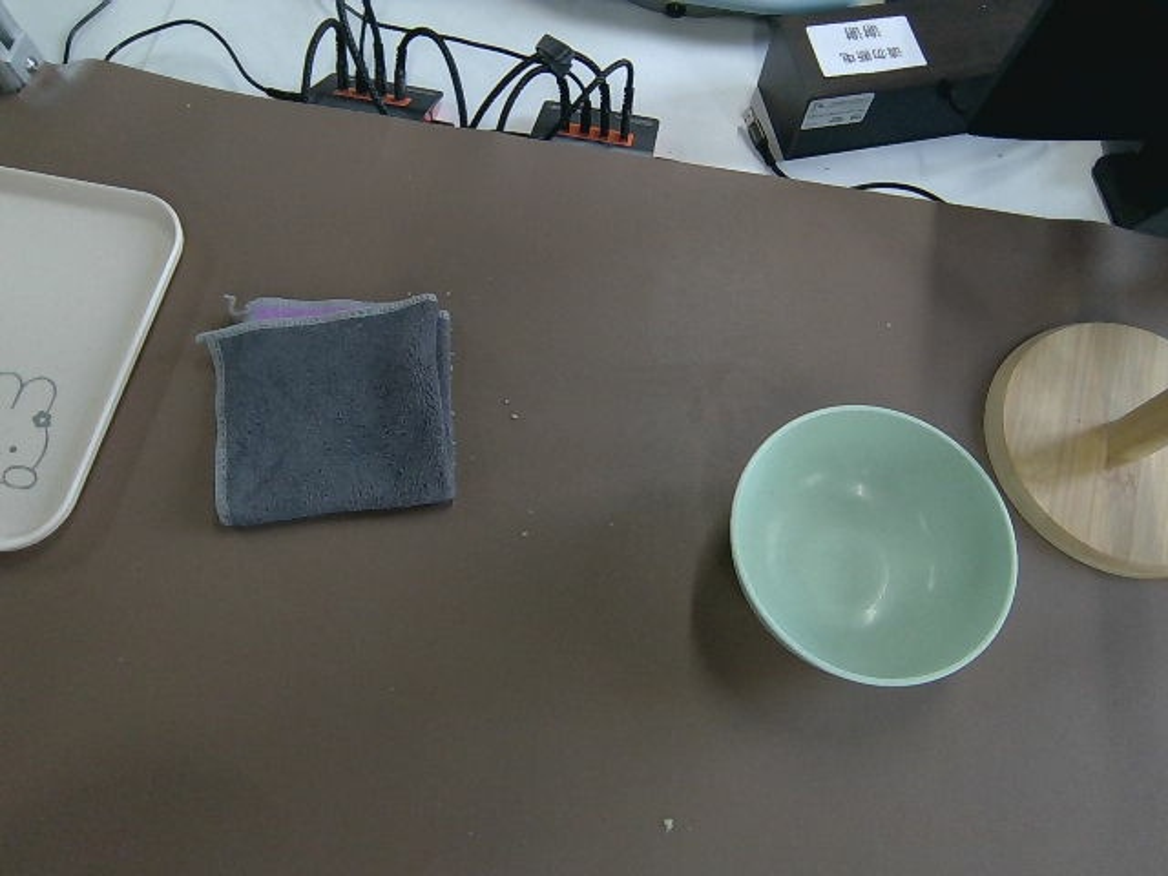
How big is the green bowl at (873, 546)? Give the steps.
Physical size: about 13.3 cm
Opposite edges: (732, 545), (1015, 545)
Size in the image = 1015 - 732 = 283 px
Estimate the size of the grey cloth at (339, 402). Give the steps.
Physical size: about 12.5 cm
Opposite edges: (217, 416), (449, 391)
Size in the image = sqrt((449 - 217)^2 + (416 - 391)^2) = 233 px
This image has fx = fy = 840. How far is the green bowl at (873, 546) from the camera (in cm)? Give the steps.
Distance = focal length * physical size / size in the image = 840 * 13.3 / 283 = 39.5 cm
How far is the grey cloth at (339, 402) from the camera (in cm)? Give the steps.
Distance = focal length * physical size / size in the image = 840 * 12.5 / 233 = 45.1 cm
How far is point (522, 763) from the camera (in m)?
0.41
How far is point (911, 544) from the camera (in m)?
0.43
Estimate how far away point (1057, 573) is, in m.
0.45
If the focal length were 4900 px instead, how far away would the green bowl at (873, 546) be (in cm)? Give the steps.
Distance = focal length * physical size / size in the image = 4900 * 13.3 / 283 = 230.3 cm
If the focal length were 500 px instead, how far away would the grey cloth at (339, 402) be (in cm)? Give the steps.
Distance = focal length * physical size / size in the image = 500 * 12.5 / 233 = 26.8 cm
